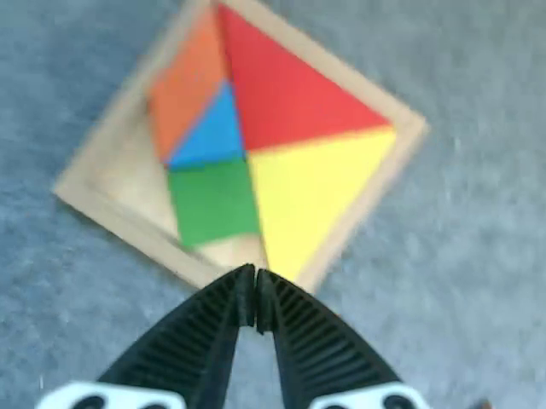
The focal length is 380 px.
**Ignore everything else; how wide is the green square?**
3.5 cm

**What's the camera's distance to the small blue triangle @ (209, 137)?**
16.9 cm

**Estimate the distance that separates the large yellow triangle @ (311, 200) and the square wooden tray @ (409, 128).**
5.6 cm

